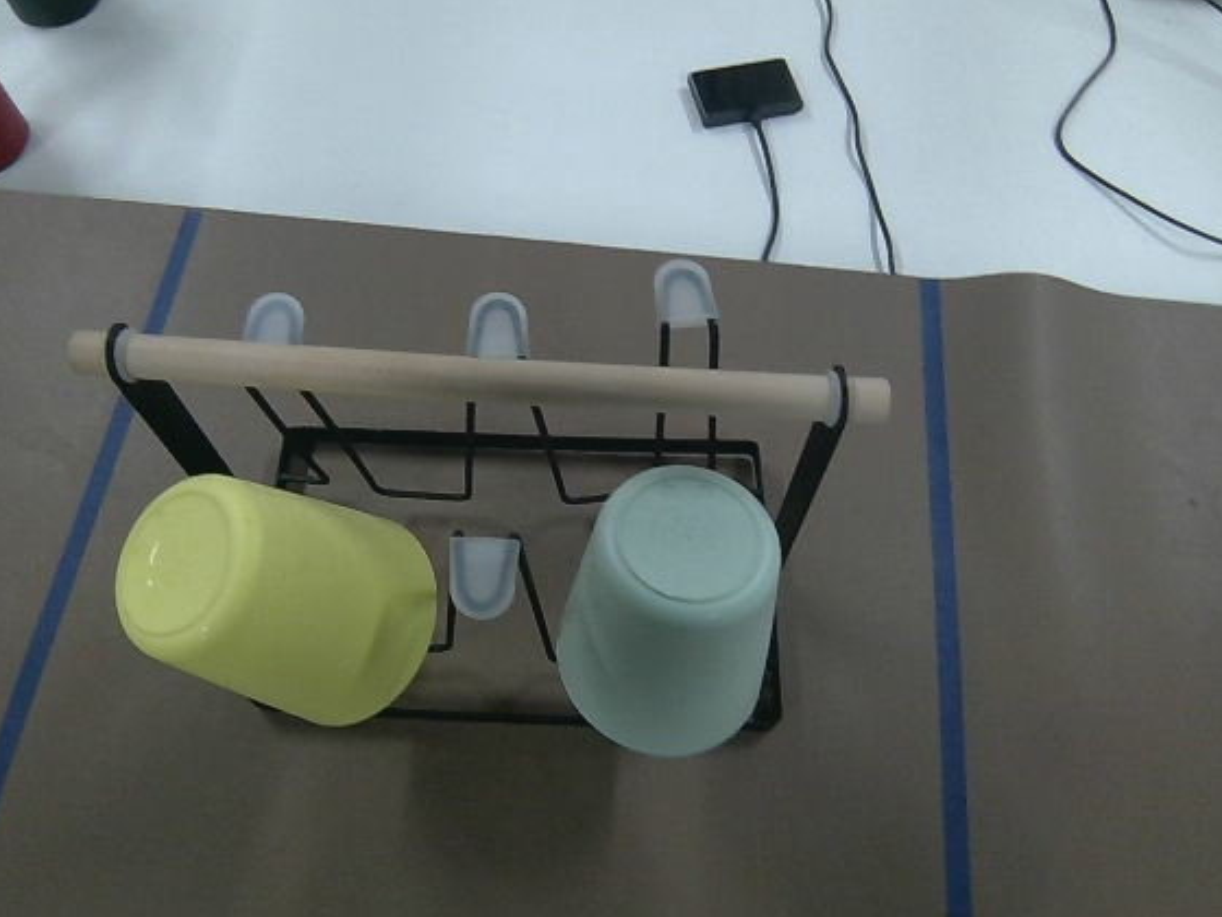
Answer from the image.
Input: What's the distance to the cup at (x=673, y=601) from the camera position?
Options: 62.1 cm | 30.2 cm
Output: 30.2 cm
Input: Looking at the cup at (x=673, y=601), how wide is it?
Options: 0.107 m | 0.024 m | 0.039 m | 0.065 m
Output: 0.065 m
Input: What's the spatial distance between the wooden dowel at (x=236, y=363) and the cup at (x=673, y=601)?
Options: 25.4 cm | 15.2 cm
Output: 15.2 cm
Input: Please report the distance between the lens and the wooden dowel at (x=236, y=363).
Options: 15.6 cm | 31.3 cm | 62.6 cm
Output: 31.3 cm
